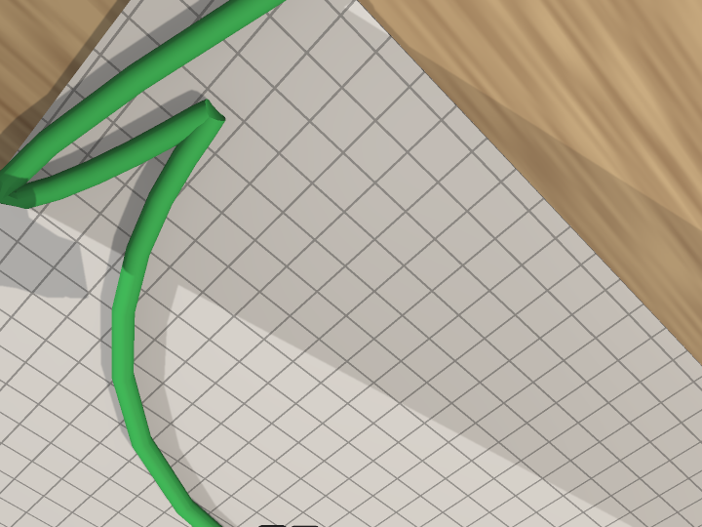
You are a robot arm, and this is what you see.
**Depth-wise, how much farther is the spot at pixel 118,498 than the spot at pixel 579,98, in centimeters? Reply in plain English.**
Measured from the camera, the spot at pixel 118,498 sits behind the spot at pixel 579,98 by 6.5 centimeters.

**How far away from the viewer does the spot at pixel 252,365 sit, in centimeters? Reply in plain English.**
Measured from the camera, the spot at pixel 252,365 is 19.9 centimeters away.

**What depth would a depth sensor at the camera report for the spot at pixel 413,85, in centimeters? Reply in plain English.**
Relative to the camera, the spot at pixel 413,85 sits at a depth of 15.8 centimeters.

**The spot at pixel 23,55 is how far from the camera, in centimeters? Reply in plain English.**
From where the picture was taken, the spot at pixel 23,55 is about 15.8 centimeters away.

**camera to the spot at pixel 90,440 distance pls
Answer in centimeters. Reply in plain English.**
The spot at pixel 90,440 appears at a camera distance of 21.5 centimeters.

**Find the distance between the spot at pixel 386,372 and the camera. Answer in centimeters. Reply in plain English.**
Seen from the camera, the spot at pixel 386,372 lies at a depth of 20.0 centimeters.

